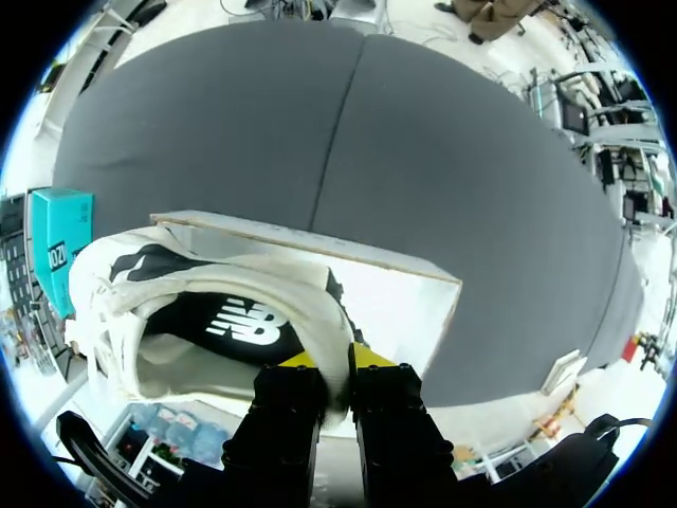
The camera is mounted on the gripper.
**Question:** What's the distance to pixel (288, 157) from the camera position? Answer in cm.
**Answer:** 28.2

**Question:** Estimate how far from the lens pixel (363, 272) is. Answer in cm.
**Answer:** 21.7

**Question:** Range to pixel (199, 194)? Answer in cm.
**Answer:** 28.8

